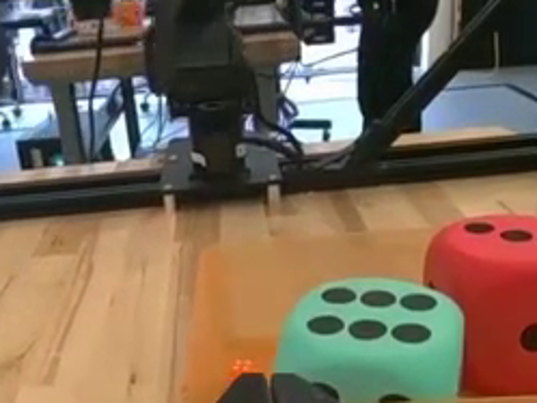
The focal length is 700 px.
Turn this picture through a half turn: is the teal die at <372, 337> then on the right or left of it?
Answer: left
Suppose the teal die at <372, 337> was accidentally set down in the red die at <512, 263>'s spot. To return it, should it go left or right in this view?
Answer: left
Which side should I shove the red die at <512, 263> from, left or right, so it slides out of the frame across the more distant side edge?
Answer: right
